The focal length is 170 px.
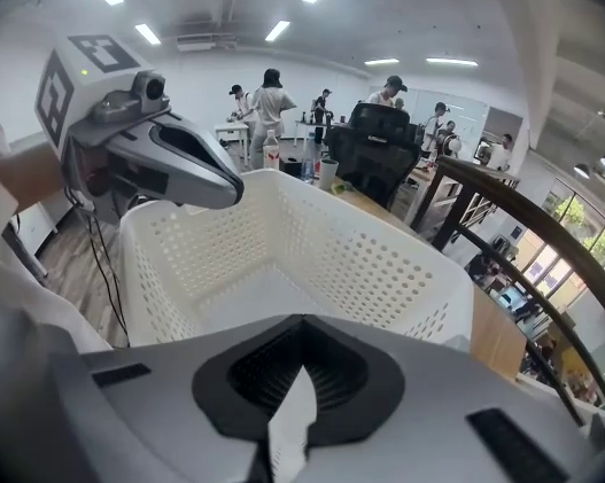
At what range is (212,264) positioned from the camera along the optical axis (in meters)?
0.306

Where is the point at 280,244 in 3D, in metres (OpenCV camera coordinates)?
(-0.047, 0.008, 0.370)

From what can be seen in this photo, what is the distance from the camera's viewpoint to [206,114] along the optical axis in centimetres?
374.1

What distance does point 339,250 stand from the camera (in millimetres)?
261

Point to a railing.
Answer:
(544, 224)

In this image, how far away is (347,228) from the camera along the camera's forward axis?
0.235 metres

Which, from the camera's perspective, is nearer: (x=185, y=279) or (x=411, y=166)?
(x=185, y=279)

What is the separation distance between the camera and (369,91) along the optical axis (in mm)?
4550

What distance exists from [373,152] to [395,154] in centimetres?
11.7

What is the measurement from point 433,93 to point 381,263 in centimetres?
576.0

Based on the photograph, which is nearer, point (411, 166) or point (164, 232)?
point (164, 232)

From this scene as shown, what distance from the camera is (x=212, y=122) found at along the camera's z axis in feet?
12.976

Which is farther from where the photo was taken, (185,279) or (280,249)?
(280,249)

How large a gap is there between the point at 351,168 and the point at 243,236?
0.833 m

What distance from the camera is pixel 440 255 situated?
160 millimetres

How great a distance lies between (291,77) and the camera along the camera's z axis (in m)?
3.771

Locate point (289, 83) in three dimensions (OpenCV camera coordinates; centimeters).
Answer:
(-38.2, -458.1, 387.7)

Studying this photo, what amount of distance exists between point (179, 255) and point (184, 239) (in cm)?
3.0
